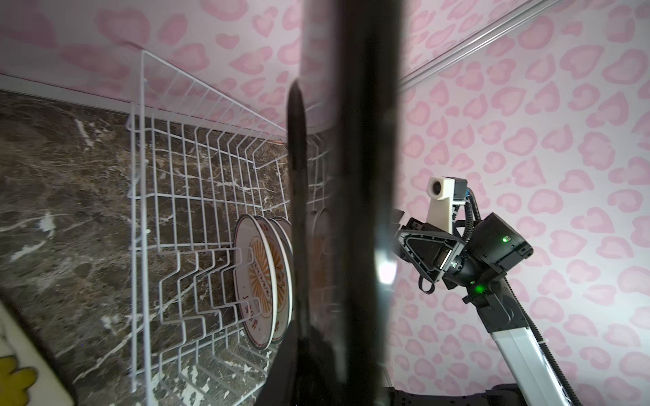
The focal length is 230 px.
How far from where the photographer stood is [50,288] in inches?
10.11

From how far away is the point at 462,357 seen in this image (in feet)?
2.521

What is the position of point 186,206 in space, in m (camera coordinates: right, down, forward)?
(-0.242, 0.006, 0.419)

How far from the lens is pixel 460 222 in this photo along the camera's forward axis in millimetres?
382

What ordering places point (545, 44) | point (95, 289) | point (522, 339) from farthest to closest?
point (545, 44) → point (522, 339) → point (95, 289)

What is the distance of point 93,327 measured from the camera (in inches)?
10.82

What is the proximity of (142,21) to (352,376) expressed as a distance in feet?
1.402

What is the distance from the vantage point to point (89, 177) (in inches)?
12.44

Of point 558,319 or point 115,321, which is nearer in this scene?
point 115,321

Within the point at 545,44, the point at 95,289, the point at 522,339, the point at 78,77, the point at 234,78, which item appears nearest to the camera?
the point at 95,289

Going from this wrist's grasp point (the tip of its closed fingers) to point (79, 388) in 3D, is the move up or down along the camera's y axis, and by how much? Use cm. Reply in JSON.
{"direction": "down", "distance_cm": 14.3}

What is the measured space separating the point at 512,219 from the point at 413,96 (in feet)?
1.515

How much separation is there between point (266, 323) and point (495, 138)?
0.765 m

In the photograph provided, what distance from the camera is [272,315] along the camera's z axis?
13.17 inches

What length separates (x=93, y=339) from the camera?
27.2 centimetres

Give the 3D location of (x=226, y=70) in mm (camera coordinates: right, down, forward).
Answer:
(-171, -232, 427)

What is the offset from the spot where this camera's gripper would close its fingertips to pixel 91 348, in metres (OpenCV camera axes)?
(-0.268, 0.111, 0.173)

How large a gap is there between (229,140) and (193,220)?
0.220 meters

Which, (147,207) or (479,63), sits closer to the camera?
(147,207)

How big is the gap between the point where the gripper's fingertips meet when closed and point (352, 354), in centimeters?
3.3

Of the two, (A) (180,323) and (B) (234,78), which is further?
(B) (234,78)

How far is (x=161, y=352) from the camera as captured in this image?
1.041 feet

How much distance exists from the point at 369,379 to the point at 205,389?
1.356 feet

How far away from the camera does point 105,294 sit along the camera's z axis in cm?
29.3

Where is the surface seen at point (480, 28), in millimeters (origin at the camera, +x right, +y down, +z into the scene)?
(455, -455, 634)

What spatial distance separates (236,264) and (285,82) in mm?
392

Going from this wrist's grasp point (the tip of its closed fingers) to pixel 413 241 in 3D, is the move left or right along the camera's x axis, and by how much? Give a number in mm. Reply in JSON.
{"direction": "right", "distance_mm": 134}
